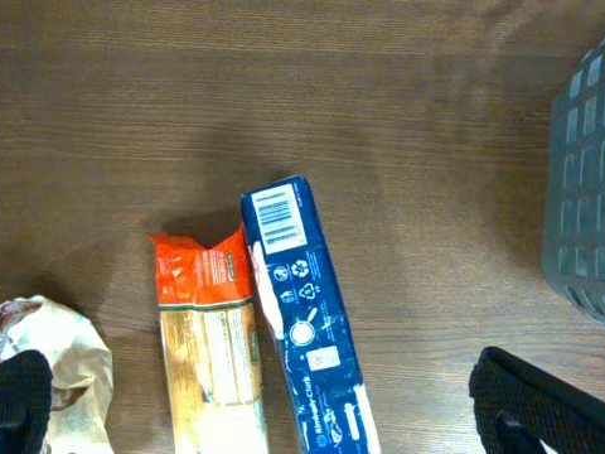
| the surface at column 243, row 212 depth estimate | 0.304 m |
| the surface at column 400, row 204 observed depth | 0.375 m |
| which farther the surface at column 388, row 223 or the surface at column 599, row 259 | the surface at column 388, row 223 |
| the surface at column 40, row 67 depth from viewpoint | 0.379 m |
| distance from camera to the surface at column 290, row 52 | 0.382 m |
| the surface at column 15, row 165 distance to camera | 0.374 m |
